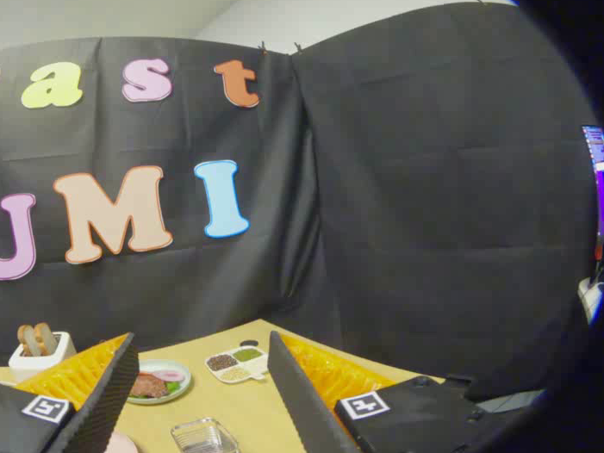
1. Work out whether the spot at (319, 220) or the spot at (88, 195) is the more distant one.
spot at (319, 220)
2. Compute the norm of the vector from the spot at (319, 220) to the spot at (140, 232). In millimeters, please. Digits only.
687
3. Work out how far the spot at (208, 313) is from the camera's viewpoint. In millimeters, please. Digits only.
890
4. Which would the camera see as farther away: the spot at (140, 232) or the spot at (357, 90)?
spot at (357, 90)
5. what depth is the spot at (3, 308) at
In millimeters, please. Digits only.
455
6. How far does the spot at (174, 98) lie from the point of view of this shot in millimeters? Digits only.
875
